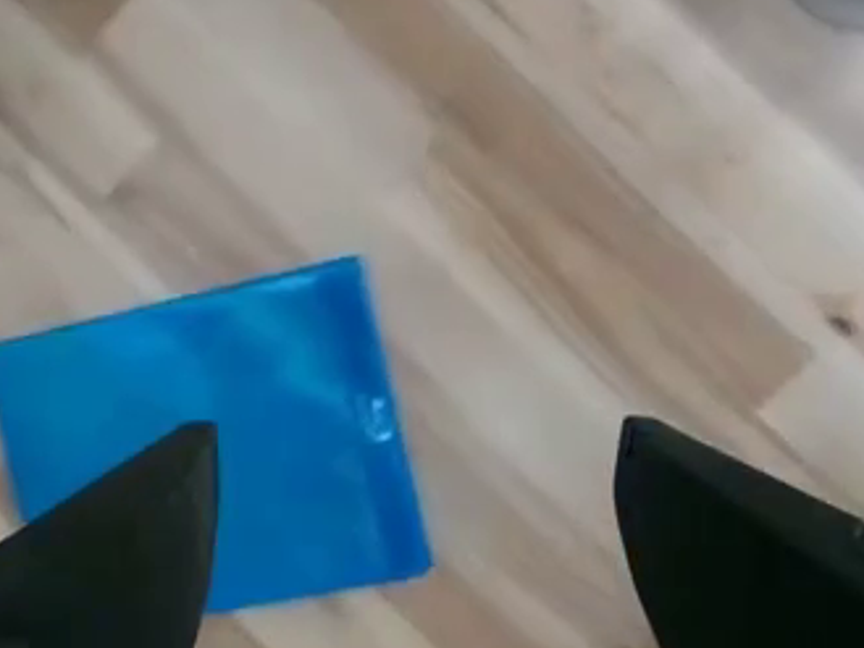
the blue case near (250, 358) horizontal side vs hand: Left
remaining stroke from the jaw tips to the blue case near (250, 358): 231 millimetres
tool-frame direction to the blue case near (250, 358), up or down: Down
